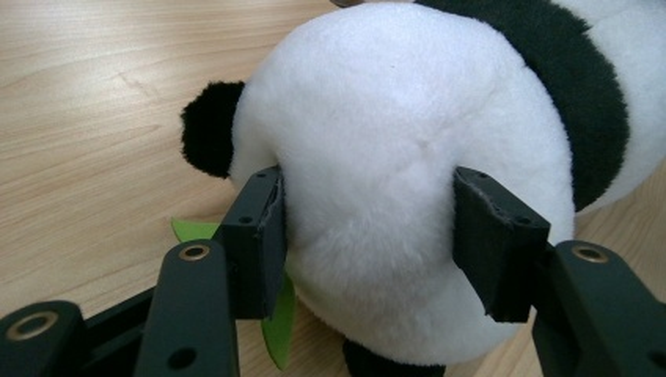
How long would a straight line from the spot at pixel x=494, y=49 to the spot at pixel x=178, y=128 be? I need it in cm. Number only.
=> 16.3
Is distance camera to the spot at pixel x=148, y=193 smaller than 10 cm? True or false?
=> False.
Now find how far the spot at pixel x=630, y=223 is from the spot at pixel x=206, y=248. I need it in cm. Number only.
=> 31.6
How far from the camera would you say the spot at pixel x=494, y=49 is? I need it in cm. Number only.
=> 10.2
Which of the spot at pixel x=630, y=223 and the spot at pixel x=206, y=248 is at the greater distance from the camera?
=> spot at pixel x=630, y=223
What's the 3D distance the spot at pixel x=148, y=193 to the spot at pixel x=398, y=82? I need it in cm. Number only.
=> 13.1
